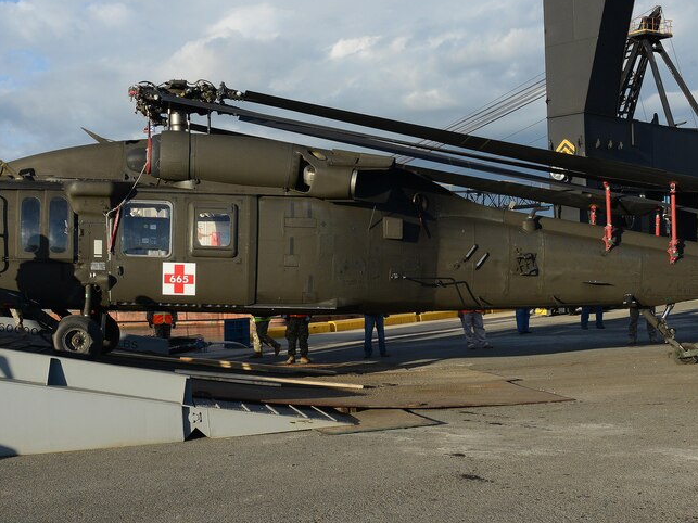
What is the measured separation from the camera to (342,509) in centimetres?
493

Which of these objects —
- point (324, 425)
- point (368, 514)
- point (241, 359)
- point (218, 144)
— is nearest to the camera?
point (368, 514)

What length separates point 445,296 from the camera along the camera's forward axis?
1078cm

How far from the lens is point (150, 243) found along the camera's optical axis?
1015 centimetres

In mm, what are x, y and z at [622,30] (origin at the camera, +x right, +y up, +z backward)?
(7640, 6448, -22169)

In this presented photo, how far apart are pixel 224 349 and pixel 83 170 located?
27.7 feet

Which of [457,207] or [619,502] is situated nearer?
[619,502]

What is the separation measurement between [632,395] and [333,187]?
14.1ft

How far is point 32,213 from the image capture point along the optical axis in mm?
10159

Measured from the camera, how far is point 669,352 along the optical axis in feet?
40.1

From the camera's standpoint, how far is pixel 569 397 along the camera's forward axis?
8.98 meters

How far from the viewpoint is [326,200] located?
1017cm

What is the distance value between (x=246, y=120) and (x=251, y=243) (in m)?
1.56

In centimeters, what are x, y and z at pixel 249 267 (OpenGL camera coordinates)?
(-127, -7, -1014)

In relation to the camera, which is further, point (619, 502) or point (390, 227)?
point (390, 227)

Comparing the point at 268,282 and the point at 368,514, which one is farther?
the point at 268,282

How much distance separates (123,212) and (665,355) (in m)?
8.40

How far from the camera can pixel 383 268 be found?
34.3 ft

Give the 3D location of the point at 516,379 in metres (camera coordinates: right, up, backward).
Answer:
(2.21, -1.56, -10.56)

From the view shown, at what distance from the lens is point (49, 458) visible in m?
6.30

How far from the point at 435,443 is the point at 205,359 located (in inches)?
245

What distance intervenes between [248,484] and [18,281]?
596cm

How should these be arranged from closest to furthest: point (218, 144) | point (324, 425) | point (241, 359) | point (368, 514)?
point (368, 514)
point (324, 425)
point (218, 144)
point (241, 359)
